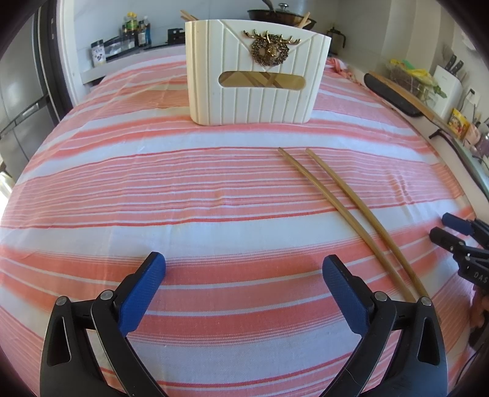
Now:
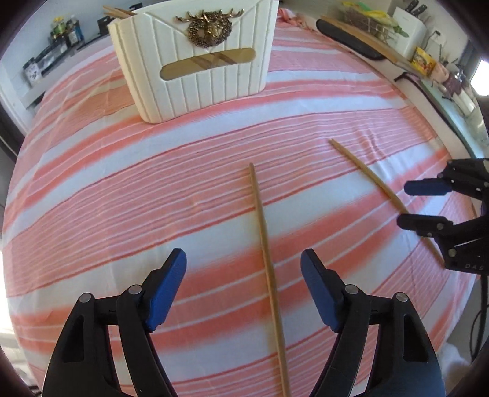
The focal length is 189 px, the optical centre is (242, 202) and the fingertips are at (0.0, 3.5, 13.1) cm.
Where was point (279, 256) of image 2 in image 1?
[293, 268]
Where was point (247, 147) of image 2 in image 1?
[283, 163]
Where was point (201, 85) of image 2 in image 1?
[252, 100]
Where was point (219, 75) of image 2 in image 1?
[270, 96]
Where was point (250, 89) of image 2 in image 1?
[295, 117]
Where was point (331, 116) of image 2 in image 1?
[366, 156]
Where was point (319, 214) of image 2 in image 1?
[342, 238]
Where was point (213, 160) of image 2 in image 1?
[248, 166]
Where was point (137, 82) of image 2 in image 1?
[197, 79]
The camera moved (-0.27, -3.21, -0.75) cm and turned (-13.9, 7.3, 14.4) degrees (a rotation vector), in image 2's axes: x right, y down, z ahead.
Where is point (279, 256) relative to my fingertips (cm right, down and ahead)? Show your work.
In image 1: (293, 268)
Lens distortion: small
Corrected for the turn = (293, 268) rotated by (13.9, -7.3, -14.4) degrees = (274, 208)
Parallax in y = 208 - 256 = -48 px
Pixels from centre = 208 - 202 = 6 px
Depth = (focal length * move down - pixels from centre * move ahead) / parallax = (189 * (-3.21) - 6 * (-0.75)) / (-48) = (-606.69 - (-4.5)) / (-48) = -602.19 / (-48) = 12.5 cm
Right of the camera ≈ 2.6 cm
Down from the camera ≈ 3.7 cm
Offset = (right, down, depth) - fingertips = (2.6, 3.7, 12.5) - (0.0, 3.5, 13.1) = (2.6, 0.2, -0.6) cm
Between the fingers? maybe
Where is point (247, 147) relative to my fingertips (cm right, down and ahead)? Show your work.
In image 1: (283, 163)
Lens distortion: small
Corrected for the turn = (283, 163) rotated by (13.9, -7.3, -14.4) degrees = (243, 106)
Parallax in y = 106 - 147 = -41 px
Pixels from centre = 106 - 202 = -96 px
Depth = (focal length * move down - pixels from centre * move ahead) / parallax = (189 * (-3.21) - (-96) * (-0.75)) / (-41) = (-606.69 - 72) / (-41) = -678.69 / (-41) = 16.6 cm
Right of the camera = (x - centre x) * depth / focal length = (247 - 242) * 16.6 / 189 = 0.4 cm
Down from the camera = (y - centre y) * depth / focal length = (147 - 202) * 16.6 / 189 = -4.8 cm
Offset = (right, down, depth) - fingertips = (0.4, -4.8, 16.6) - (0.0, 3.5, 13.1) = (0.4, -8.3, 3.5) cm
Between the fingers? no
